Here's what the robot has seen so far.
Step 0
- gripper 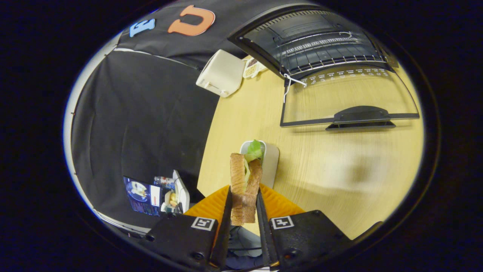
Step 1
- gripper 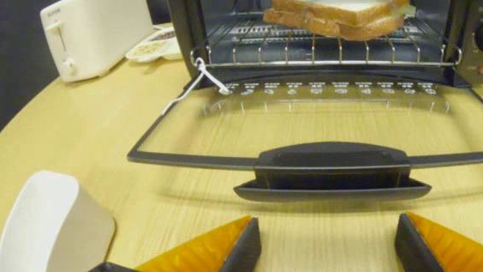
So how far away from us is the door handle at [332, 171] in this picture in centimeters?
I'd say 12.9 cm.
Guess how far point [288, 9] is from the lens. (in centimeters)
The camera is 22.8 cm from point [288, 9].
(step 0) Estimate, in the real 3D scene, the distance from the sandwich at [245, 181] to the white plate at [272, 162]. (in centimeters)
I get 11.4 cm.
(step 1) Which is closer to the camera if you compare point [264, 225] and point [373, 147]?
Point [373, 147] is nearer.
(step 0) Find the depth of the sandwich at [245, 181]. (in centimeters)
Close to 12.5 cm.
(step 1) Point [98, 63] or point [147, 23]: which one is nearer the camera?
Closer: point [98, 63]
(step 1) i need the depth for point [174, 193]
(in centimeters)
About 19.3 cm from the camera.
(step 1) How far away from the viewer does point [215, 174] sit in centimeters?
Maybe 20.1 cm.
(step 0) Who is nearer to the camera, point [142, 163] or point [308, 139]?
Looks like point [308, 139].
